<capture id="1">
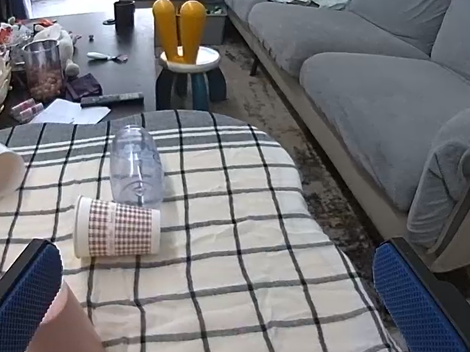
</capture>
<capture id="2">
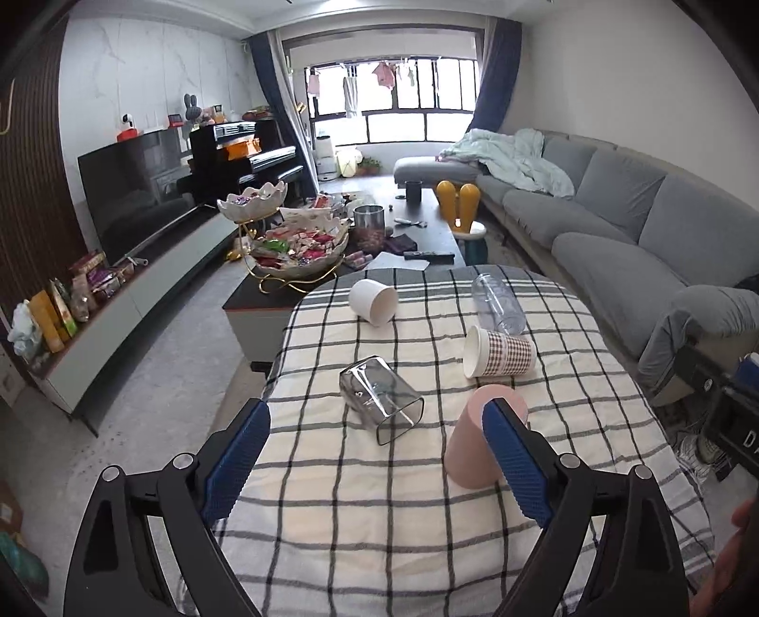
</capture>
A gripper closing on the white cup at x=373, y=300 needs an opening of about 3.4 inches.
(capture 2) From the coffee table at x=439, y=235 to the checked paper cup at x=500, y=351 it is 30.4 inches.
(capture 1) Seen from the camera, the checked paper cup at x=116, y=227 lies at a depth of 15.2 inches.
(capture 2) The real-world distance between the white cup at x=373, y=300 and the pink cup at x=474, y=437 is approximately 10.9 inches.
